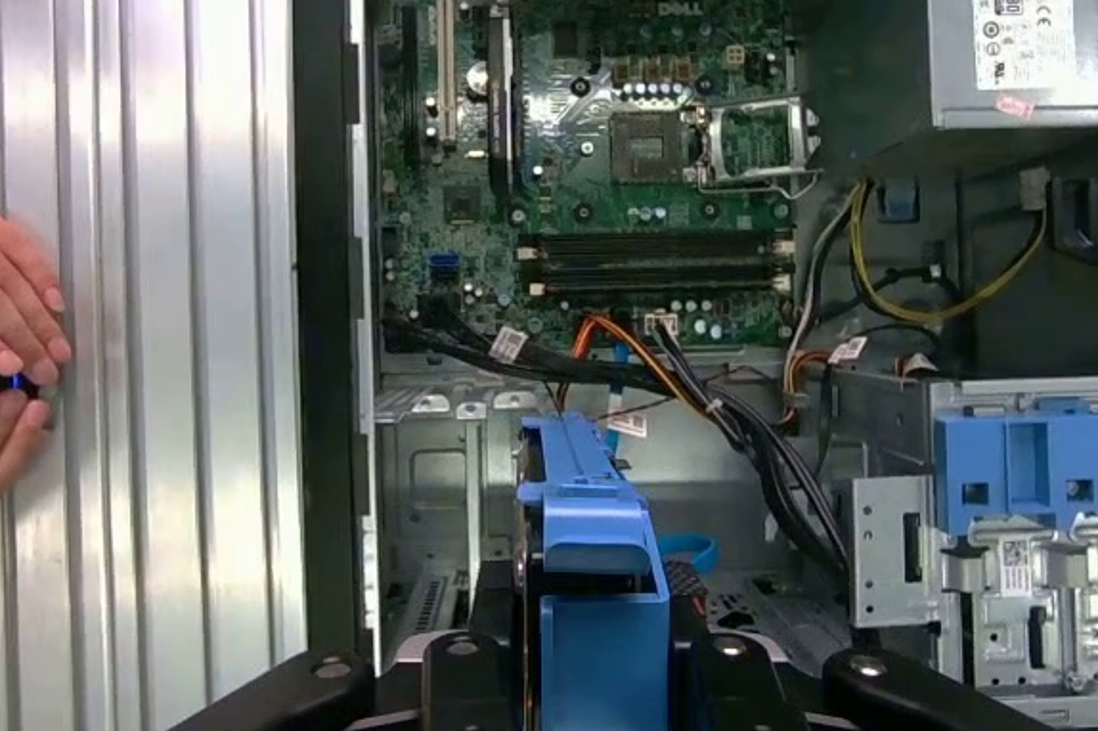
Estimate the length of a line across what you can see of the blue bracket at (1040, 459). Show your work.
Actual span ≈ 4.7 cm
Opposite edges: (1037, 408), (1045, 523)
Span in pixels = sqrt((1045 - 1037)^2 + (523 - 408)^2) = 115 px
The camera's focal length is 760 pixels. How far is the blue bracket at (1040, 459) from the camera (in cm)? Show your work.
Distance from the camera = focal length * actual span / span in pixels = 760 * 4.7 / 115 = 31.1 cm
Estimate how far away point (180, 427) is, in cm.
46.1
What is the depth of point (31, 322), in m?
0.43
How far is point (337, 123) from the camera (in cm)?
29.2
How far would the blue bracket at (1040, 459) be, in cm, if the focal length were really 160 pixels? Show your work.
Distance from the camera = focal length * actual span / span in pixels = 160 * 4.7 / 115 = 6.5 cm
